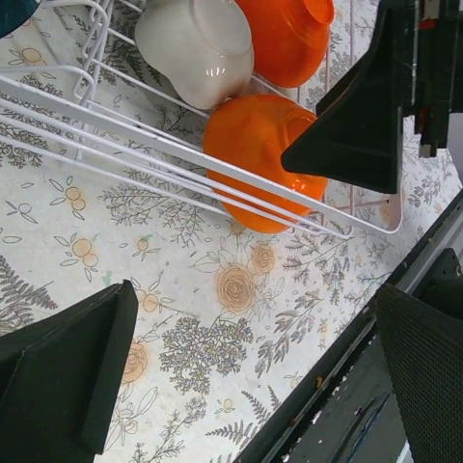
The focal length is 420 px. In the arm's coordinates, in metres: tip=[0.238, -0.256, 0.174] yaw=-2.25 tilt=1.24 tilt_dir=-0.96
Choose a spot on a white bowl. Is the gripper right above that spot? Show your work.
White bowl: pixel (192, 33)
Going straight down, the gripper lands at: (94, 314)
Offset right in the picture ≈ 0.023 m
Offset up in the picture ≈ 0.190 m
Picture right, in the arm's axes = (cos(yaw), sin(yaw)) = (cos(-2.25), sin(-2.25)) = (-0.628, -0.778)
Picture up, in the arm's axes = (-sin(yaw), cos(yaw)) = (0.778, -0.628)
Move = offset right · picture right + offset up · picture up = 0.023 · (-0.628, -0.778) + 0.190 · (0.778, -0.628) = (0.133, -0.137) m
Target = tip + move = (0.238, -0.256) + (0.133, -0.137) = (0.371, -0.393) m
Distance to move = √(0.133² + (-0.137)²) = 0.191 m
Lined up (within 0.02 m)? 0.191 ≥ 0.02, so no
